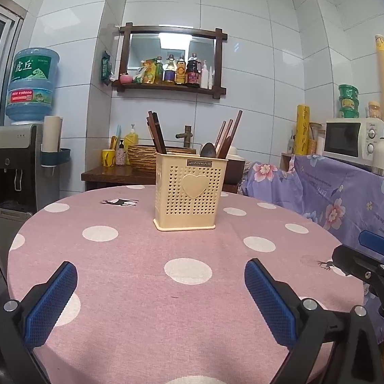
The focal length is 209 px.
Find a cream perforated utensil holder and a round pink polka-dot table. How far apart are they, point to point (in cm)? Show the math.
Cream perforated utensil holder: pixel (187, 195), depth ≈ 41.0 cm
Round pink polka-dot table: pixel (126, 314), depth ≈ 20.3 cm
Offset in the image plane ≈ 16.4 cm
Depth offset = 41.0 − 20.3 = 20.7 cm
Total distance = √(offset in the image plane² + depth offset²) = √(16.4² + 20.7²) = 26.4 cm
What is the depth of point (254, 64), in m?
1.173
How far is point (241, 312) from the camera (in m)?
0.209
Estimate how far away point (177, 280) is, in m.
0.272
